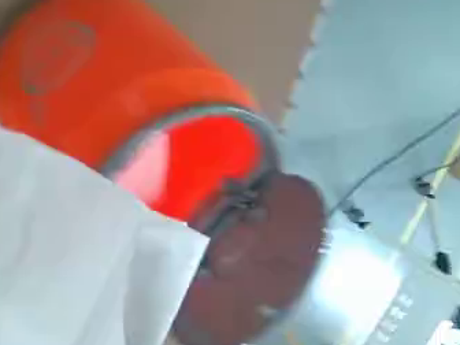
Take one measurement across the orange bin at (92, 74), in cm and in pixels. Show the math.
True size ≈ 23.2 cm
Opposite edges: (9, 27), (267, 169)
Size in the image = √((267 − 9)² + (169 − 27)²) = 294 px
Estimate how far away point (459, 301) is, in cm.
217.9
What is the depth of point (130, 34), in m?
0.368
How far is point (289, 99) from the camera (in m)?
0.649
